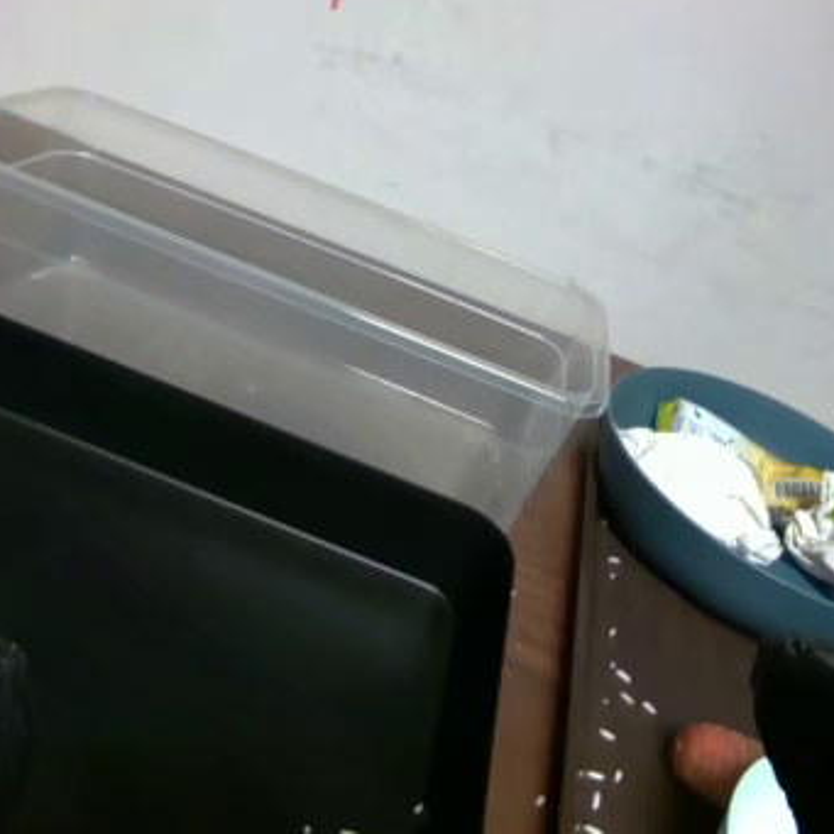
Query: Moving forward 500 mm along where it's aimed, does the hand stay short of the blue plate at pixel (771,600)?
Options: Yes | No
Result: No
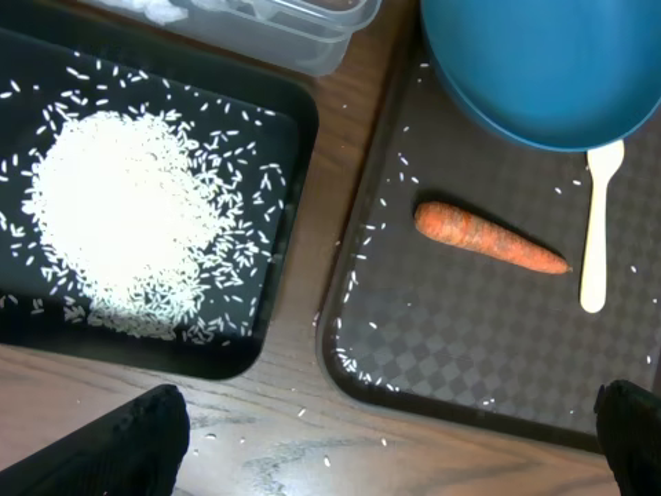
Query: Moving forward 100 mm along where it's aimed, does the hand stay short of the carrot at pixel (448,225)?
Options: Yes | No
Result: Yes
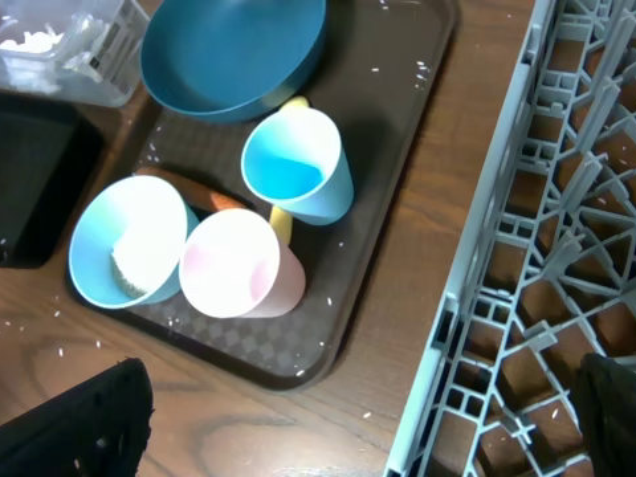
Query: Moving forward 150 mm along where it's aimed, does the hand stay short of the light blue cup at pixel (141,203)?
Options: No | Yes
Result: Yes
